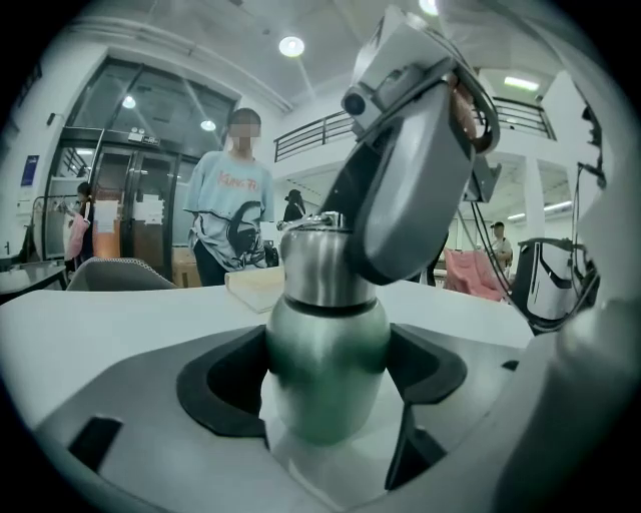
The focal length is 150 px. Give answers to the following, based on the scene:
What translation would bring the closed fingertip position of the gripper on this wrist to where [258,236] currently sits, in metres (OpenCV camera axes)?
(-0.342, -0.144, 0.642)

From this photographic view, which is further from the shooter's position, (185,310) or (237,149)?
(237,149)

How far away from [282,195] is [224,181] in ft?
11.499

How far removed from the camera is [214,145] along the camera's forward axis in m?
2.534

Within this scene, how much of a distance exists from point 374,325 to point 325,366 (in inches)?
1.26

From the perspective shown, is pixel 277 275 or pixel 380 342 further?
pixel 277 275

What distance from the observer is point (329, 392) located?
64 mm

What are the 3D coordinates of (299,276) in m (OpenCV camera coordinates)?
(-0.010, 0.010, 0.068)

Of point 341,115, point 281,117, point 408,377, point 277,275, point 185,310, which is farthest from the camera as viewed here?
point 281,117

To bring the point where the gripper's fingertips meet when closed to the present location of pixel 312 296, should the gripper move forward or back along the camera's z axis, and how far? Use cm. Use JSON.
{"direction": "back", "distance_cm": 4.2}

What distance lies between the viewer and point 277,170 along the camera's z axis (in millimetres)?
3367

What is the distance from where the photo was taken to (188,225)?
2.424m

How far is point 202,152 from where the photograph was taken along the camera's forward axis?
236.8cm

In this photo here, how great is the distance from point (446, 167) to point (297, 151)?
3.983 metres

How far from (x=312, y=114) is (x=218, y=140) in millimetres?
2331

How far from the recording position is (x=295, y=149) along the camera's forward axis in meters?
3.183

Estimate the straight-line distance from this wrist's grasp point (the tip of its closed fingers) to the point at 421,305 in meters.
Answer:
0.271

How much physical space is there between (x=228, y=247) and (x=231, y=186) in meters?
0.312

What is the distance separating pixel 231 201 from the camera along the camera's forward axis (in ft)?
2.152

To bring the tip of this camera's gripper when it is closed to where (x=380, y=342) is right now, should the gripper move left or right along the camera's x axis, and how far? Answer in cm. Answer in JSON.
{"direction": "right", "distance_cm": 2.3}

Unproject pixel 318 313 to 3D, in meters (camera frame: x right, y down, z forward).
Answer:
(-0.002, 0.027, 0.068)

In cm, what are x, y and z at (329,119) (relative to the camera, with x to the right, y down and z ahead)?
(13.6, -300.4, 271.2)

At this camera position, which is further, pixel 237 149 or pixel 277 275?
pixel 237 149

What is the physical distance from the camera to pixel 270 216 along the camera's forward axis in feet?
2.786

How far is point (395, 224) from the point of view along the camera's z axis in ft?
0.126

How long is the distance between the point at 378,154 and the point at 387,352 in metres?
0.139

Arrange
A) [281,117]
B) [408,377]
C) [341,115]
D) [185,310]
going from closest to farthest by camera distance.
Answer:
[408,377], [185,310], [341,115], [281,117]
